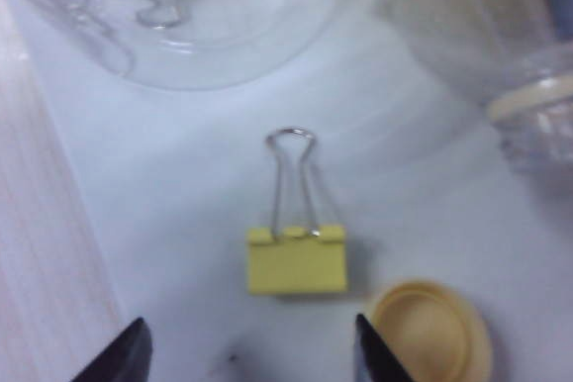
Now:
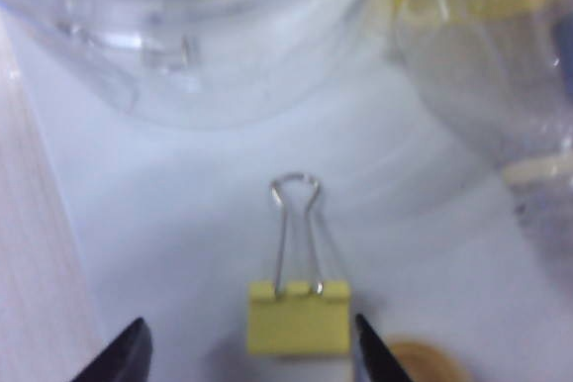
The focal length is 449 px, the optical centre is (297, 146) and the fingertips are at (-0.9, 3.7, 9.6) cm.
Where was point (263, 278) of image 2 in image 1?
[261, 224]
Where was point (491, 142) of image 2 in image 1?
[476, 84]
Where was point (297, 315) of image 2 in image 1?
[294, 256]
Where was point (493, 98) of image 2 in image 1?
[477, 41]
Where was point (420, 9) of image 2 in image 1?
out of view
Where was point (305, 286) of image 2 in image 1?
[301, 230]
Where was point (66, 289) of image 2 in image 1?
[82, 254]
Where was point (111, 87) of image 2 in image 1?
[108, 51]
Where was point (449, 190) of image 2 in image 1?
[442, 136]
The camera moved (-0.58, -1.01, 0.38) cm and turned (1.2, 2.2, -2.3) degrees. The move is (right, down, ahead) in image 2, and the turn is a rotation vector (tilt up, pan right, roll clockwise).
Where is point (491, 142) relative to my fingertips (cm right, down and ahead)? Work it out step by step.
Same point in image 1: (476, 84)
Lens distortion: small
Corrected for the turn = (476, 84) rotated by (-1.2, -2.2, 2.3) degrees = (458, 101)
Disparity in y = 101 - 142 = -41 px
Pixels from centre = 101 - 146 = -45 px
Depth = (focal length * move down - pixels from centre * move ahead) / disparity = (449 * (-1.01) - (-45) * 0.38) / (-41) = (-453.49 - (-17.1)) / (-41) = -436.39 / (-41) = 10.6 cm
Right of the camera = (x - centre x) * depth / focal length = (491 - 297) * 10.6 / 449 = 4.6 cm
Down from the camera = (y - centre y) * depth / focal length = (142 - 146) * 10.6 / 449 = -0.1 cm
Offset = (right, down, depth) - fingertips = (4.6, -0.1, 10.6) - (-0.9, 3.7, 9.6) = (5.5, -3.8, 1.0) cm
Between the fingers? no
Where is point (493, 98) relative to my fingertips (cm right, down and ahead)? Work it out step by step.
Same point in image 1: (477, 41)
Lens distortion: small
Corrected for the turn = (477, 41) rotated by (-1.2, -2.2, 2.3) degrees = (460, 59)
Disparity in y = 59 - 98 = -39 px
Pixels from centre = 59 - 146 = -87 px
Depth = (focal length * move down - pixels from centre * move ahead) / disparity = (449 * (-1.01) - (-87) * 0.38) / (-39) = (-453.49 - (-33.06)) / (-39) = -420.43 / (-39) = 10.8 cm
Right of the camera = (x - centre x) * depth / focal length = (493 - 297) * 10.8 / 449 = 4.7 cm
Down from the camera = (y - centre y) * depth / focal length = (98 - 146) * 10.8 / 449 = -1.2 cm
Offset = (right, down, depth) - fingertips = (4.7, -1.2, 10.8) - (-0.9, 3.7, 9.6) = (5.6, -4.9, 1.2) cm
Between the fingers? no
